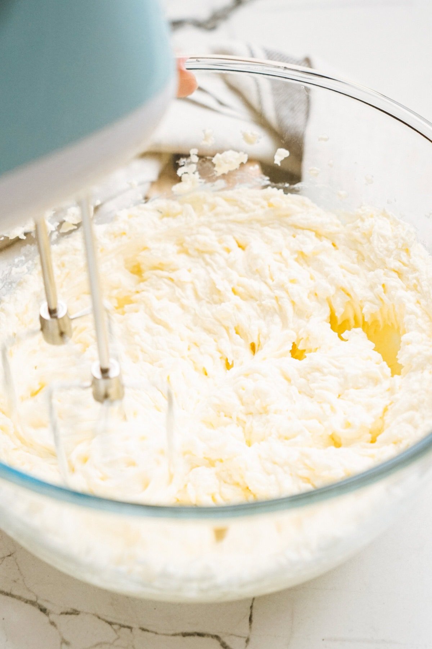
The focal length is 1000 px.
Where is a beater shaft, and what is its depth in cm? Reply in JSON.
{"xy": [105, 365], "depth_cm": 42.3}
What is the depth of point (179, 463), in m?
0.471
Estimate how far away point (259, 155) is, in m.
0.585
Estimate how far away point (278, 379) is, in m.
0.501
